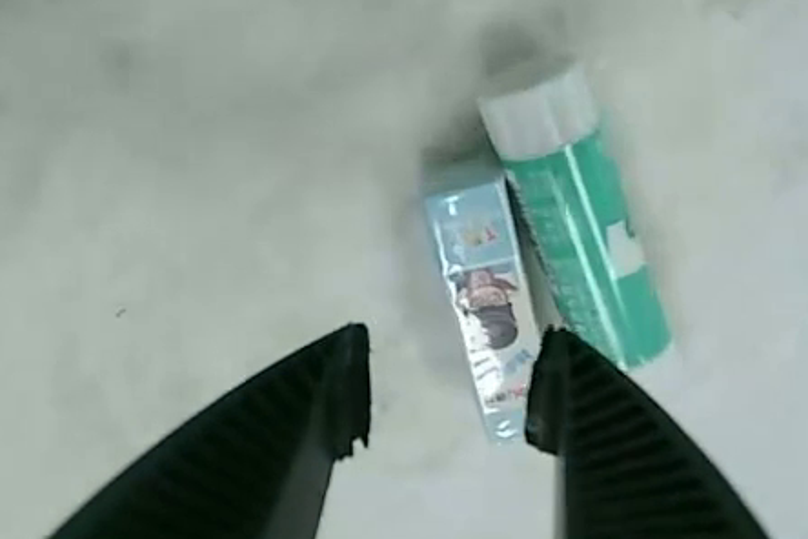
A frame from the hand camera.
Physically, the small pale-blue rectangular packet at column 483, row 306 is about 0.059 m in length.
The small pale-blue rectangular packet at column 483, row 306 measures 0.016 m across.
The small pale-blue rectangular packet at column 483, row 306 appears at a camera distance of 0.162 m.
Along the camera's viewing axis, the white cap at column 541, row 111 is 0.148 m out.
